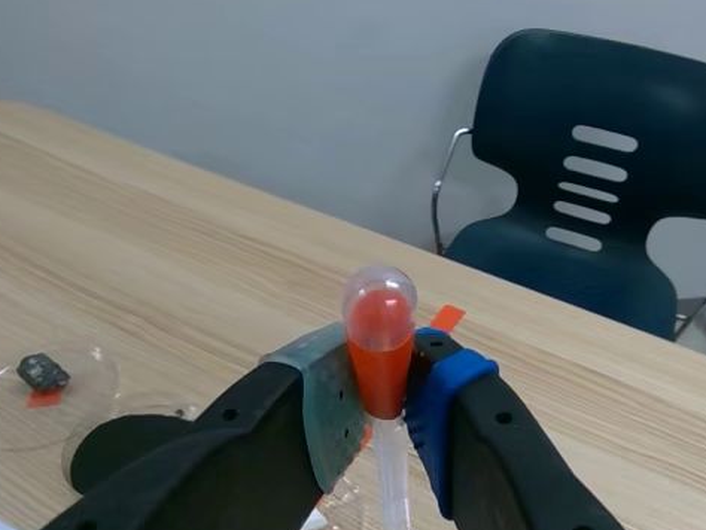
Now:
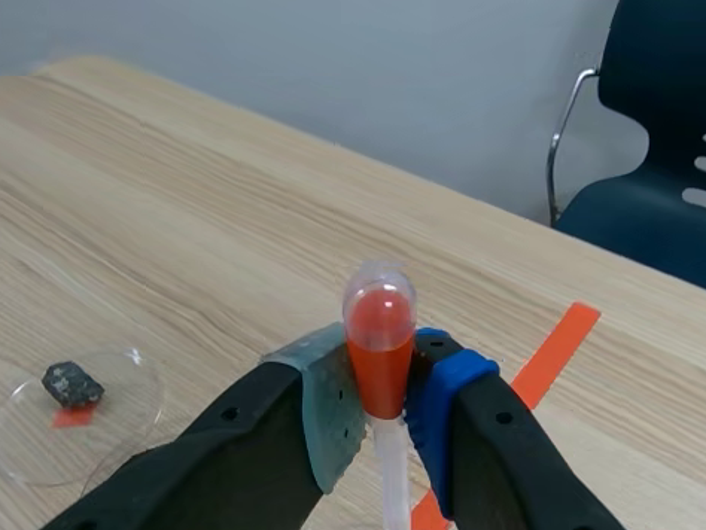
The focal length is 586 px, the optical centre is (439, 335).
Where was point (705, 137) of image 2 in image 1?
[560, 185]
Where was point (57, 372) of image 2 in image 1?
[32, 361]
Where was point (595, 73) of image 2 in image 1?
[468, 131]
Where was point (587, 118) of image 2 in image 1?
[464, 168]
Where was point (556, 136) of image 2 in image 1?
[438, 182]
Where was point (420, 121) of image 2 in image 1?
[319, 168]
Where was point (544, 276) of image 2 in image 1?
[423, 286]
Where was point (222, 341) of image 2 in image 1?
[166, 339]
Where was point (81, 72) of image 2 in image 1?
[6, 117]
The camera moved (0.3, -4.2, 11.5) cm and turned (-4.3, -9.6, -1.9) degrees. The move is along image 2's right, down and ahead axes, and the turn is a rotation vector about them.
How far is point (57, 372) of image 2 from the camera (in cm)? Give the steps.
In image 1: (32, 361)
Lens distortion: too large to triangulate
Estimated depth: about 32.0 cm
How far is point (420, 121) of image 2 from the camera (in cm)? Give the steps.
In image 1: (319, 168)
Lens distortion: small
Corrected for the turn = (319, 168) rotated by (4.3, 9.6, 1.9) degrees = (423, 121)
Disparity in x = 423 - 420 = 3 px, too small to triangulate
Estimated depth: about 104.7 cm
